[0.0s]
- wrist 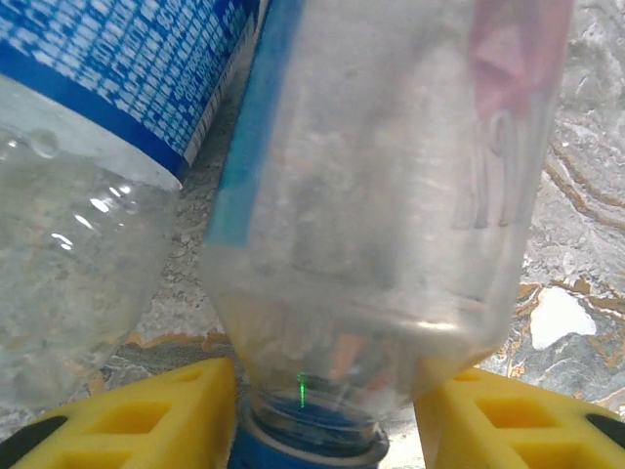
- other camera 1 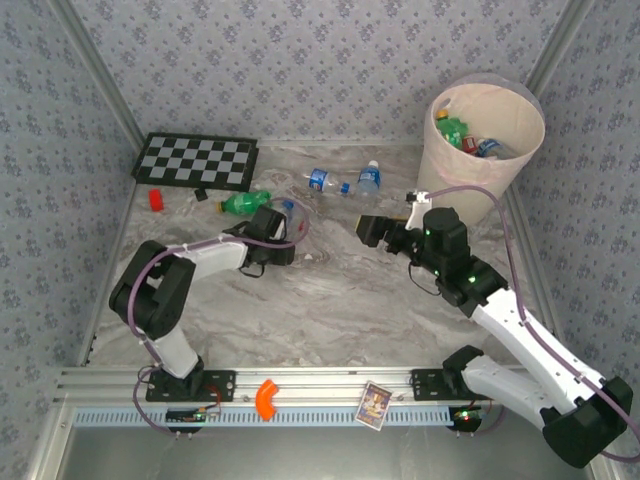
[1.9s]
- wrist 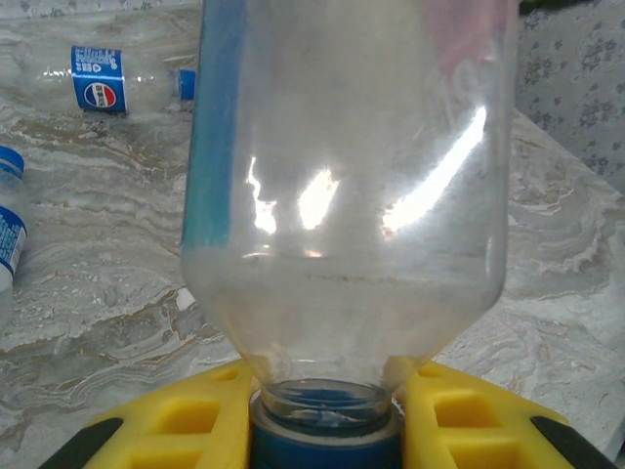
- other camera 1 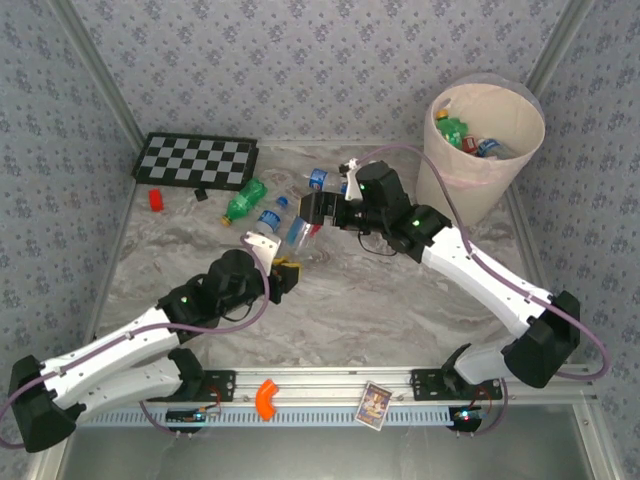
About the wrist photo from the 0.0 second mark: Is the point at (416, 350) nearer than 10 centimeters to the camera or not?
yes
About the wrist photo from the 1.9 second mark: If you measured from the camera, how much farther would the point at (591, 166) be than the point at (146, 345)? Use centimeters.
35.4 centimeters
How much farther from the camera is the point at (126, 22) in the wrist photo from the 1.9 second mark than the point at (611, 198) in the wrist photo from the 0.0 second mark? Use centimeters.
37.4 centimeters
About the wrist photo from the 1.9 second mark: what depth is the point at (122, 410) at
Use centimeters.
6.6 centimeters
